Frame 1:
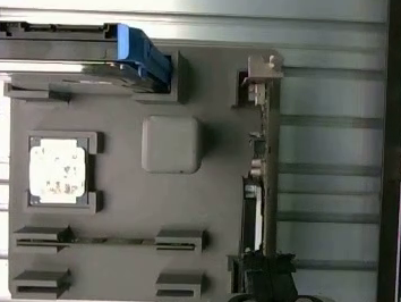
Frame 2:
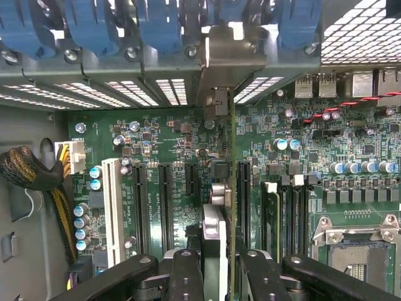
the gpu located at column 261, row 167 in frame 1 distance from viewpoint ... 28.8 cm
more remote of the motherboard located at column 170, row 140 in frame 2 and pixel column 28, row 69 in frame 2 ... The motherboard located at column 170, row 140 in frame 2
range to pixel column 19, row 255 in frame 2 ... 14.6 cm
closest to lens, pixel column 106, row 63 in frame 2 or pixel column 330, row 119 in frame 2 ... Pixel column 106, row 63 in frame 2
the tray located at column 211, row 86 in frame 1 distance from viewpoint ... 36.4 cm
